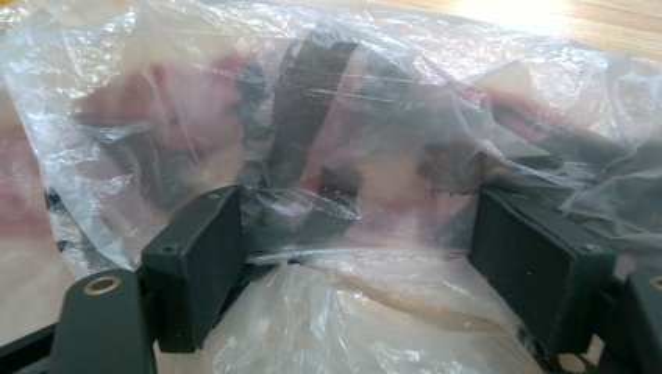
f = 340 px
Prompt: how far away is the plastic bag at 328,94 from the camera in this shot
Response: Approx. 84 mm

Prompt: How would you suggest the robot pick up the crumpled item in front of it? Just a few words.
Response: Pinch a loose fold gently.

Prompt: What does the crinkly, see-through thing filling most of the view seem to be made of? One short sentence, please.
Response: It seems to be made of thin, translucent plastic.

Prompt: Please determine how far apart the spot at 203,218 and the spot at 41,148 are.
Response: Approx. 49 mm

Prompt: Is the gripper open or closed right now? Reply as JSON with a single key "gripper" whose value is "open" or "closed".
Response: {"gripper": "open"}

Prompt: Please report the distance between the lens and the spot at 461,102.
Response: Approx. 83 mm

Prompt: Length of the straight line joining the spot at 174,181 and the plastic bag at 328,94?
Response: Approx. 49 mm

